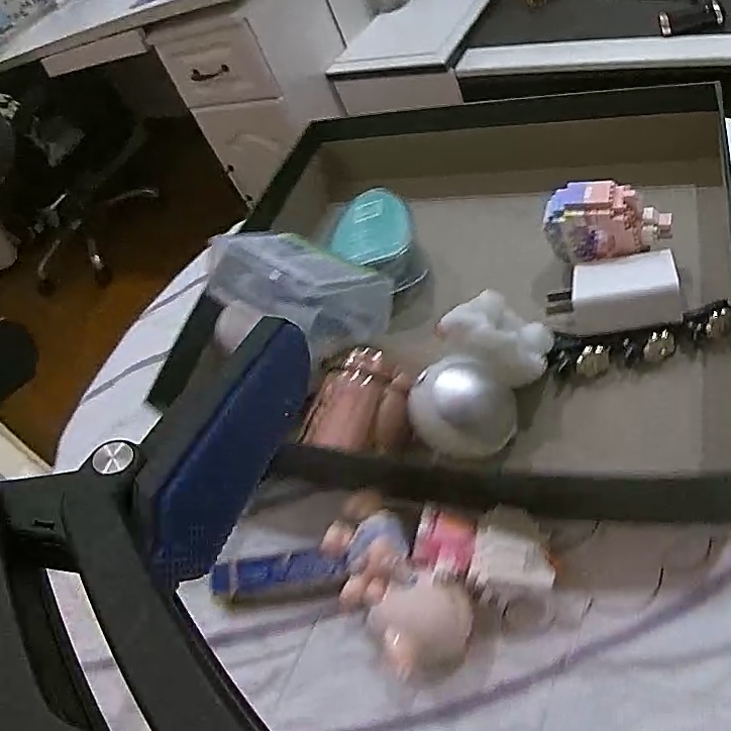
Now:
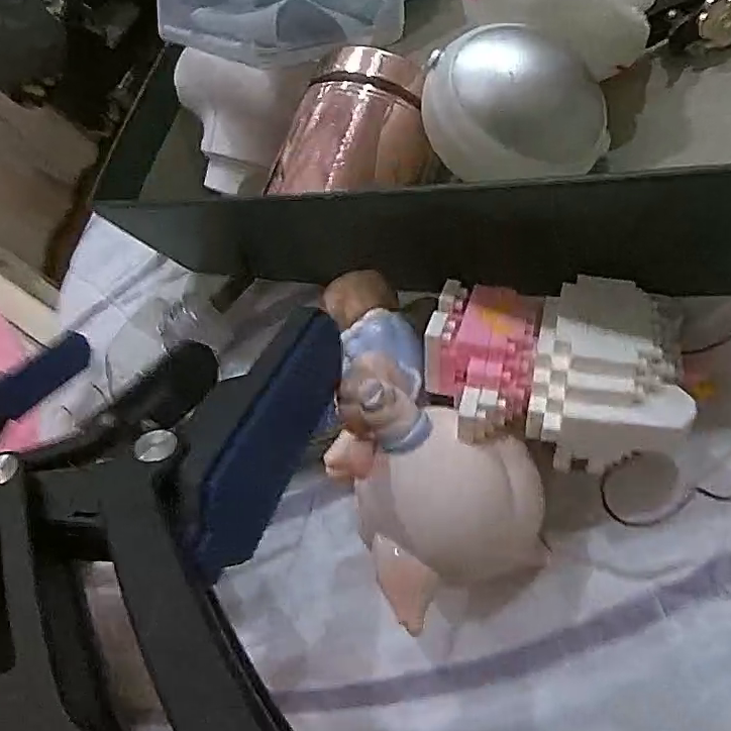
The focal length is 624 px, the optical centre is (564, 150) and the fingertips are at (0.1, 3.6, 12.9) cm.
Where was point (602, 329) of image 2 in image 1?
[510, 534]
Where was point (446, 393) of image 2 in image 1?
[426, 561]
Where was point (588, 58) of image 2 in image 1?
[508, 385]
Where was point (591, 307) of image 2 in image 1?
[504, 522]
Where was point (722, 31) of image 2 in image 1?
[591, 368]
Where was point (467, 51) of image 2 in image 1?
[439, 377]
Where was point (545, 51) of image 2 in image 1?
[484, 381]
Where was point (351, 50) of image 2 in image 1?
[359, 352]
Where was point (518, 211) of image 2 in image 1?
[465, 471]
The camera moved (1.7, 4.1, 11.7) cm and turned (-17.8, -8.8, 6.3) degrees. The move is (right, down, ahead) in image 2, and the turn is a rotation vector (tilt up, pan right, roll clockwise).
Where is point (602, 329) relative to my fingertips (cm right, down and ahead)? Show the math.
In image 1: (510, 534)
Lens distortion: too large to triangulate
Depth by eye ~ 11.3 cm
Right of the camera ~ 0.7 cm
Down from the camera ~ 3.4 cm
From the fingertips = (right, down, depth) - fingertips = (0.7, 3.4, 11.3) - (0.1, 3.6, 12.9) = (0.6, -0.2, -1.6) cm
If I closed now, would that point be between the fingertips? yes
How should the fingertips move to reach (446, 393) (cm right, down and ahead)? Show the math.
In image 1: (426, 561)
Lens distortion: too large to triangulate
Depth by eye ~ 11.1 cm
Right of the camera ~ -2.2 cm
Down from the camera ~ 4.6 cm
From the fingertips = (right, down, depth) - fingertips = (-2.2, 4.6, 11.1) - (0.1, 3.6, 12.9) = (-2.3, 1.0, -1.8) cm
If I closed now, would that point be between the fingertips? maybe
